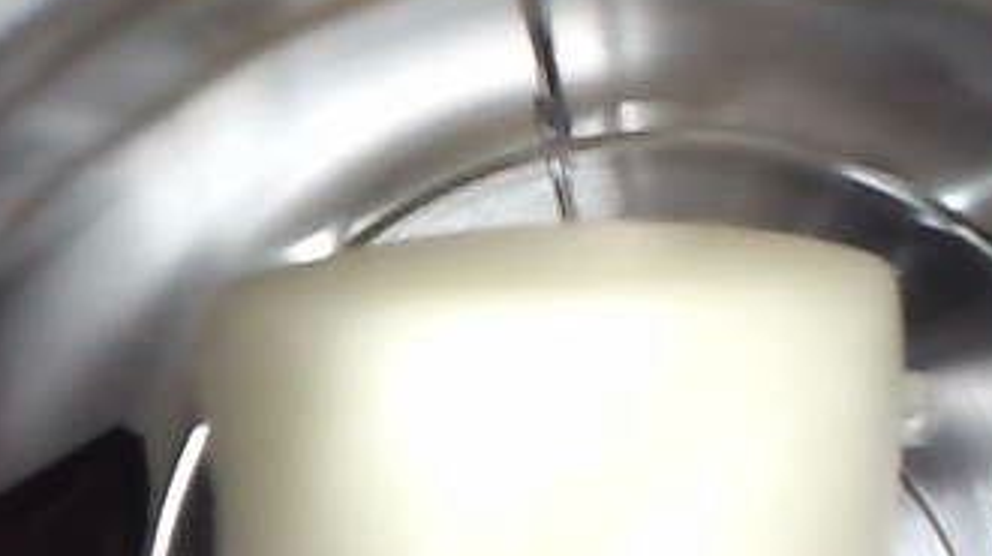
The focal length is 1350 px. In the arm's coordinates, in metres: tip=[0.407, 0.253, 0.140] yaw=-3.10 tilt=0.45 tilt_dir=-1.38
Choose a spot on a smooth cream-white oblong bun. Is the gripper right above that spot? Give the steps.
Smooth cream-white oblong bun: at (557, 467)
Going straight down, the gripper lands at: (587, 471)
Error right in the image ≈ -0.001 m
Error up in the image ≈ 0.004 m
Image right, in the arm's axes = (cos(yaw), sin(yaw)) = (cos(-3.10), sin(-3.10)) = (-0.999, -0.042)
Image up, in the arm's axes = (-sin(yaw), cos(yaw)) = (0.042, -0.999)
Move = error right · image right + error up · image up = -0.001 · (-0.999, -0.042) + 0.004 · (0.042, -0.999) = (0.001, -0.004) m
Goal = tip + move = (0.407, 0.253) + (0.001, -0.004) = (0.408, 0.249) m
Length of the move = √(0.001² + (-0.004)²) = 0.004 m
Lined up (within 0.02 m)? 0.004 < 0.02, so yes
